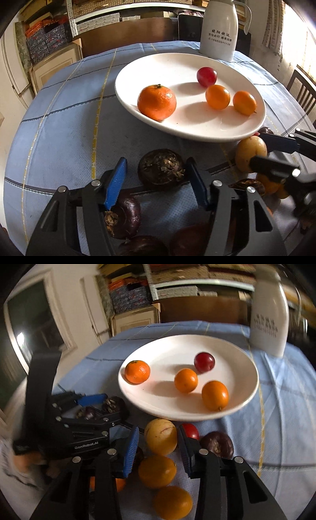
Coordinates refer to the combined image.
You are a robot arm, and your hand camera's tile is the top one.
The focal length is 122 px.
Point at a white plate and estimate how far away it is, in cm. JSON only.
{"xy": [197, 136], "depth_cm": 10.1}
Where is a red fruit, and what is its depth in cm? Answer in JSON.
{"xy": [206, 77], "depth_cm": 18.2}
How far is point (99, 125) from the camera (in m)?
0.164
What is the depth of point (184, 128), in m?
0.140
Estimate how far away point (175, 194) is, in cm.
10.6
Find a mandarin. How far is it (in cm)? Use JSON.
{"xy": [157, 102], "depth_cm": 12.2}
